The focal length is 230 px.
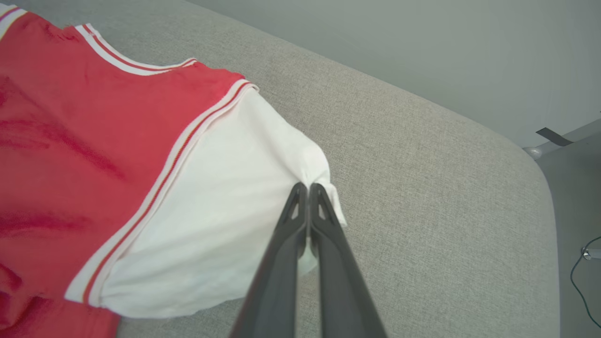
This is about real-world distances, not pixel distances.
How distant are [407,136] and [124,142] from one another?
27.0cm

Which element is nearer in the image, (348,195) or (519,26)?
(348,195)

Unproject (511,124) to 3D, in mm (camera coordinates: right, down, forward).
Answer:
(378, -76, 401)

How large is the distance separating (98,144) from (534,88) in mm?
545

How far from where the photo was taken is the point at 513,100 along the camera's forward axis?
1.202 feet

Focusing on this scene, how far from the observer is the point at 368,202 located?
21.9cm

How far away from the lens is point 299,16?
424 millimetres

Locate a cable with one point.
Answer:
[571,277]

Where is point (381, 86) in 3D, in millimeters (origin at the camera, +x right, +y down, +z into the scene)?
(102, -100, 284)

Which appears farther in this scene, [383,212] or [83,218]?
[383,212]

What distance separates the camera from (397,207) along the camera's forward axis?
0.734 ft

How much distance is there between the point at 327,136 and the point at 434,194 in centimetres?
12.6

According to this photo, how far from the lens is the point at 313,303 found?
0.18 m

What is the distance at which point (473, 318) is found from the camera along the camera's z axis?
7.94 inches

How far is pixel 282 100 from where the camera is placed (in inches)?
9.61

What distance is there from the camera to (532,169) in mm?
290

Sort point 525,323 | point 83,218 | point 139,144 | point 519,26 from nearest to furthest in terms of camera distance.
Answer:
1. point 83,218
2. point 139,144
3. point 525,323
4. point 519,26

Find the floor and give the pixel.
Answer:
(578, 196)

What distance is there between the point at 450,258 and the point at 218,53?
319 millimetres
